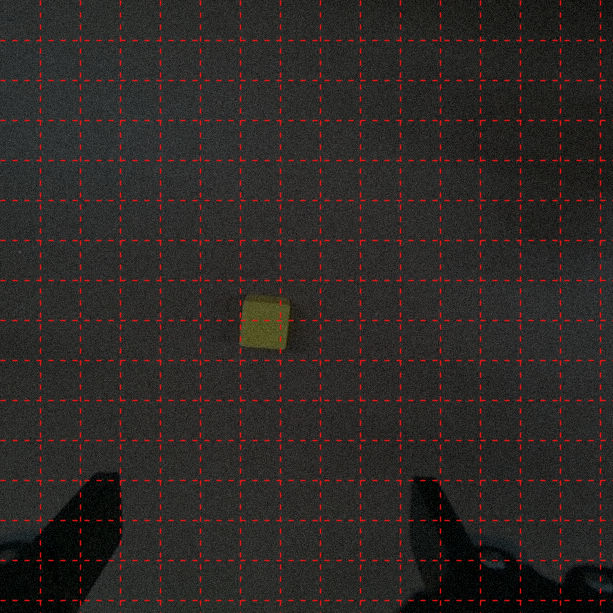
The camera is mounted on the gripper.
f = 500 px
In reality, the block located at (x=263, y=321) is 5.3 centimetres wide.
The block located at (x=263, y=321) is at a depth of 52.3 centimetres.
